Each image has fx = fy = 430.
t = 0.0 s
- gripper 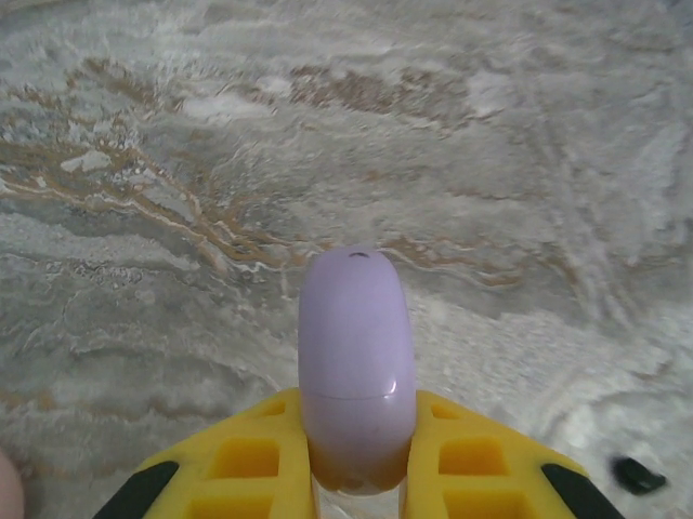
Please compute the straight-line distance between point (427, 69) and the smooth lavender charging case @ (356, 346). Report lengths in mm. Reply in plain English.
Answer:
I'd say 238 millimeters.
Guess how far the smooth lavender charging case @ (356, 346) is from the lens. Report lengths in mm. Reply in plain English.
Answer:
The smooth lavender charging case @ (356, 346) sits about 67 millimeters away.
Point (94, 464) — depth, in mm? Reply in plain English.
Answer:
129 millimeters, roughly.
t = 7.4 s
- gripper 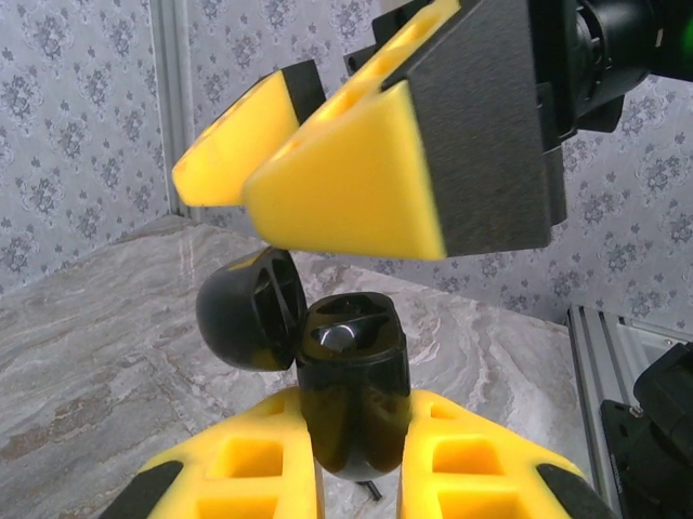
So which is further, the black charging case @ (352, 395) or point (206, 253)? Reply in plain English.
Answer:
Looks like point (206, 253).
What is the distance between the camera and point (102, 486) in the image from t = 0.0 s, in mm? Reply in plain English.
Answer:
I'd say 128 millimeters.
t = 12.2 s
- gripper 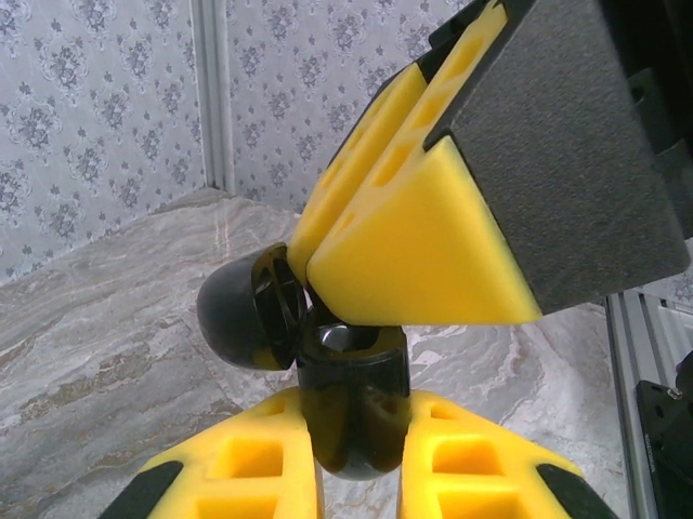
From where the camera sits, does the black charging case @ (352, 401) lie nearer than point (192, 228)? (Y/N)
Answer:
Y
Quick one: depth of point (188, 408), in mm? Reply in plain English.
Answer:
397 millimeters.
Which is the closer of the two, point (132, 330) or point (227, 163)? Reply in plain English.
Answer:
Point (132, 330) is the nearer one.
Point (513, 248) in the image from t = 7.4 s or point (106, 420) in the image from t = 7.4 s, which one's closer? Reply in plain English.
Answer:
It looks like point (513, 248) in the image from t = 7.4 s is nearer.
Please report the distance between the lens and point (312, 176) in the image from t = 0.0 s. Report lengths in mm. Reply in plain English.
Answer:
Somewhere near 199 millimeters.
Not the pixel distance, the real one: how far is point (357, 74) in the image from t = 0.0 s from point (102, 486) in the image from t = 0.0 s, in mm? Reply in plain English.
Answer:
Straight line: 218 millimeters.
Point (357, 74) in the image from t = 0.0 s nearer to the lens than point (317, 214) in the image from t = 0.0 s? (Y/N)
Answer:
N
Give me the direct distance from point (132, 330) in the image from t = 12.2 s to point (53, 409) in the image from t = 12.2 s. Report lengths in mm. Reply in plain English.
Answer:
I get 112 millimeters.
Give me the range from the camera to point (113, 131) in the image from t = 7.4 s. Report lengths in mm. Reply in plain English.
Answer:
About 659 millimeters.
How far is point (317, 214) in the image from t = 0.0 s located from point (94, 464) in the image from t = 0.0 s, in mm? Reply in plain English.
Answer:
Just about 123 millimeters.
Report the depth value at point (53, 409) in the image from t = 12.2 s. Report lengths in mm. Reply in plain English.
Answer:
382 millimeters or so.
